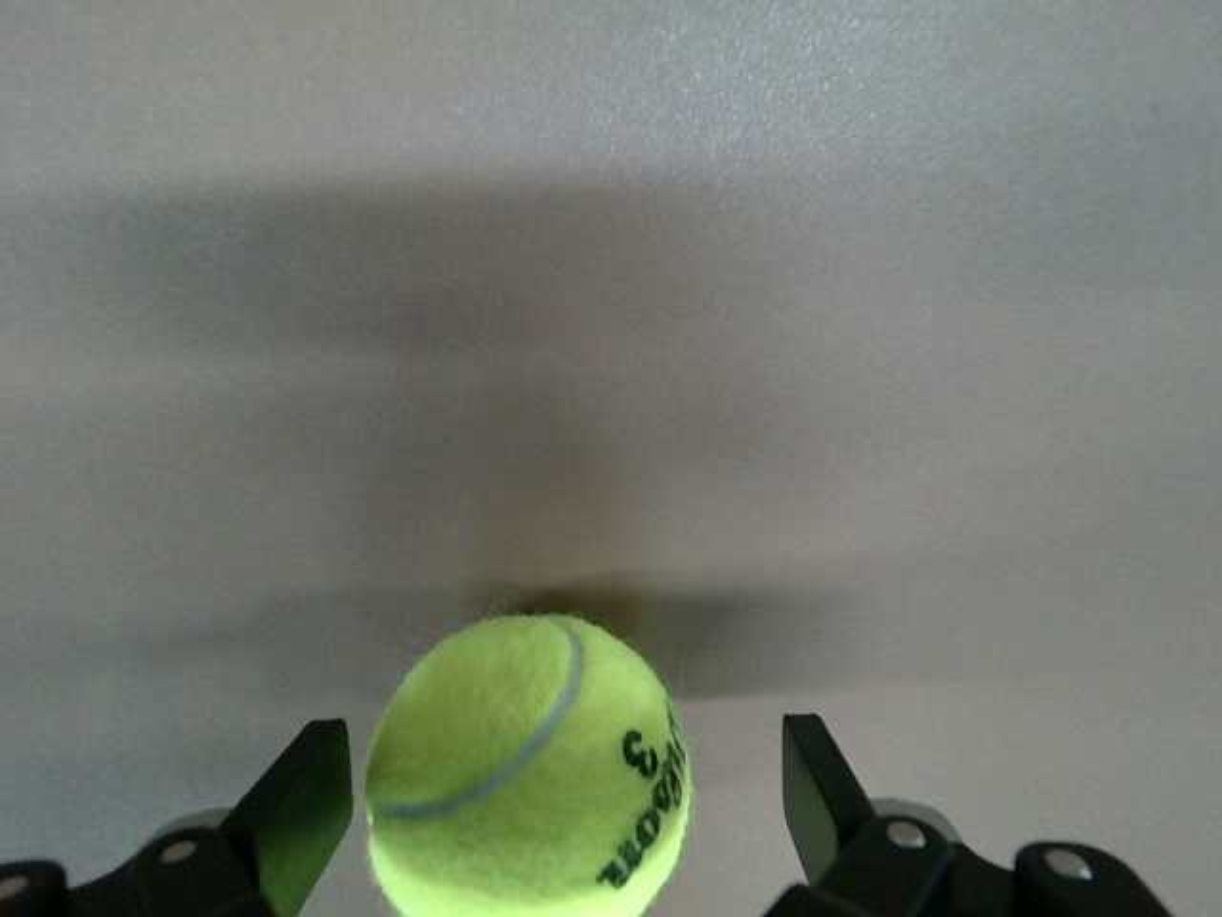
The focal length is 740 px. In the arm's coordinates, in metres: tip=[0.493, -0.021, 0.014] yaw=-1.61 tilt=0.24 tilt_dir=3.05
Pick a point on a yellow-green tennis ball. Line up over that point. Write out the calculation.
Yellow-green tennis ball: pixel (527, 778)
Going straight down, the gripper lands at: (566, 730)
Error right in the image ~ -0.005 m
Error up in the image ~ 0.014 m (as if seen from straight overhead; perspective puts the point's pixel below the landing spot)
Image right, in the arm's axes = (cos(yaw), sin(yaw)) = (cos(-1.61), sin(-1.61)) = (-0.039, -0.999)
Image up, in the arm's axes = (-sin(yaw), cos(yaw)) = (0.999, -0.039)
Move = error right * image right + error up * image up = -0.005 * (-0.039, -0.999) + 0.014 * (0.999, -0.039) = (0.014, 0.004) m
Target = tip + move = (0.493, -0.021) + (0.014, 0.004) = (0.507, -0.017) m
Distance to move = sqrt(0.014**2 + 0.004**2) = 0.015 m
Already lined up (within 0.02 m)? 0.015 < 0.02, so yes
